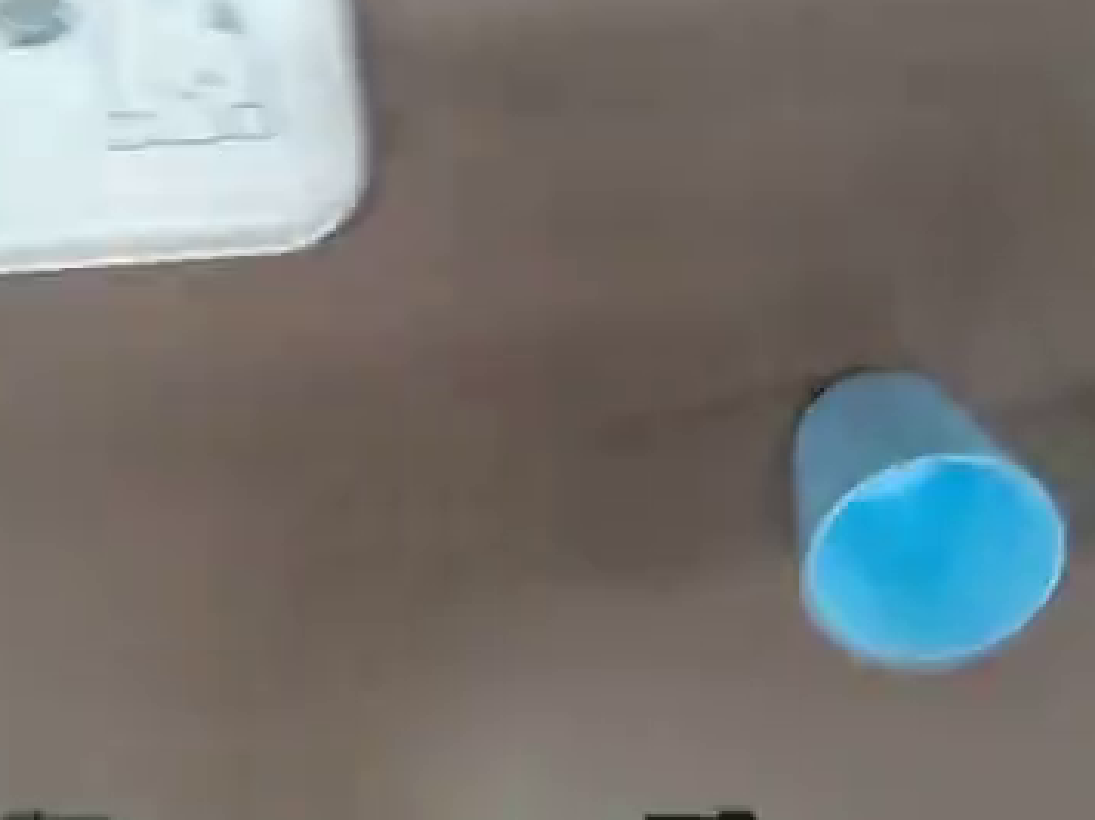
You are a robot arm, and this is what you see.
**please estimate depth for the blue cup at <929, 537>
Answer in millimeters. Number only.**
406

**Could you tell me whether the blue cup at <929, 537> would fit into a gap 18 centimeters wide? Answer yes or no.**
Yes.

